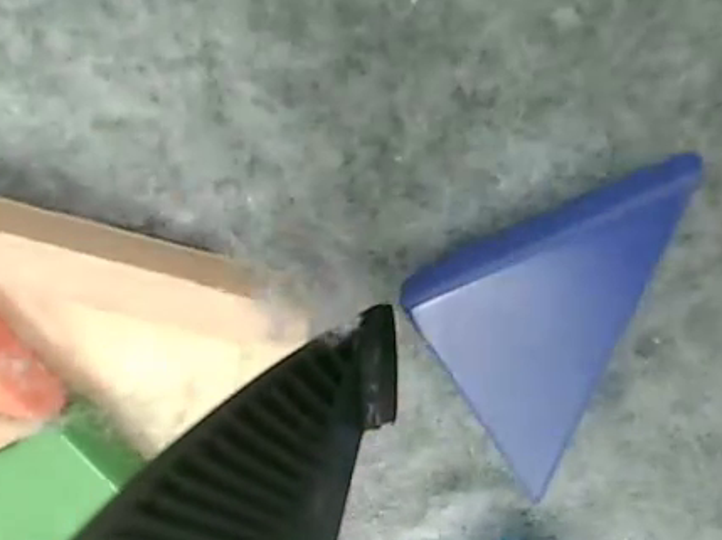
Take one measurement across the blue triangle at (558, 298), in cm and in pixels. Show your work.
Real size ~ 2.9 cm
Edges: (459, 249), (623, 331)
Apparent size = sqrt((623 - 459)**2 + (331 - 249)**2) = 183 px
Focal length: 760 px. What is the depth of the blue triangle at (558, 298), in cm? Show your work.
Distance = focal length * real size / apparent size = 760 * 2.9 / 183 = 12.0 cm
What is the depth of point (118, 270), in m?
0.12
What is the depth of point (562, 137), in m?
0.11
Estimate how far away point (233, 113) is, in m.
0.11
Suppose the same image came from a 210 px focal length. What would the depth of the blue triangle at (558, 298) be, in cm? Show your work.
Distance = focal length * real size / apparent size = 210 * 2.9 / 183 = 3.3 cm
